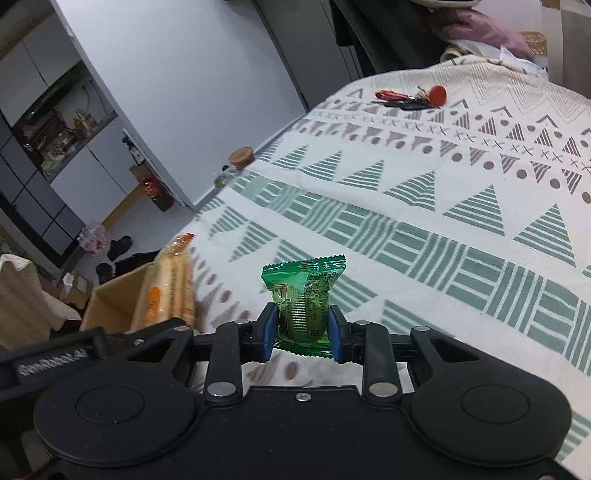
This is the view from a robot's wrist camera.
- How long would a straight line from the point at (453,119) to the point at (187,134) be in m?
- 1.23 meters
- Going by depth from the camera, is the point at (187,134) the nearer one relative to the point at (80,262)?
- Yep
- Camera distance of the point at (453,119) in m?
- 0.36 meters
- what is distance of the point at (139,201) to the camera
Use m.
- 2.05 meters
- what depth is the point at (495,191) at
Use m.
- 0.25 meters
